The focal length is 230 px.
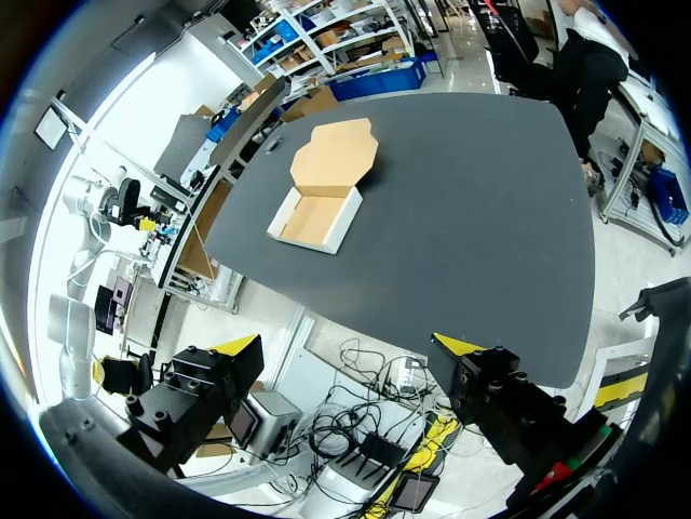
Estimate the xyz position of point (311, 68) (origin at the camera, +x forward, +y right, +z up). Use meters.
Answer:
(2.666, -0.585, 3.076)

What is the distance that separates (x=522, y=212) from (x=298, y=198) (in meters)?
0.523

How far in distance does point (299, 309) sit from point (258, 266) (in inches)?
35.52

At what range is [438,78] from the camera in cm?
174.0

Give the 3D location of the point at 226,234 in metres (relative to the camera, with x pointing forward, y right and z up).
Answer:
(0.740, -0.442, 0.095)

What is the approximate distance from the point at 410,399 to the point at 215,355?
1.043 metres

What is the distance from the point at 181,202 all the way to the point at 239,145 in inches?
37.26

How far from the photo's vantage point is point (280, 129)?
3.066 feet

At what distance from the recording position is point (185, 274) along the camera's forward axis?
6.750 feet

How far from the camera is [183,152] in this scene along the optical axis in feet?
7.202

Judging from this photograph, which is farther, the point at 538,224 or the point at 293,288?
the point at 293,288

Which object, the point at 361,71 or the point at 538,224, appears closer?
the point at 538,224

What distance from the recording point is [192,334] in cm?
202.0

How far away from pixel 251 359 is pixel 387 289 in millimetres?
299

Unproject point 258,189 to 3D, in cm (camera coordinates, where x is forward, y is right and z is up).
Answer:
(74.3, -31.9, 25.1)

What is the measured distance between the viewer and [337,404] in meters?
0.951

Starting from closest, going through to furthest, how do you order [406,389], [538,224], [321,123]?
1. [538,224]
2. [321,123]
3. [406,389]

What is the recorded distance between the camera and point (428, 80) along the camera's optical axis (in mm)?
1798

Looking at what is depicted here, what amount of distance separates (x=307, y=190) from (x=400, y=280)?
0.342m

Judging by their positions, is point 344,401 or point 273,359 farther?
point 273,359

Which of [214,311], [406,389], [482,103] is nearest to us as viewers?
[482,103]

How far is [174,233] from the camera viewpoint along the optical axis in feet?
4.170

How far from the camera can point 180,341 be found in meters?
2.134
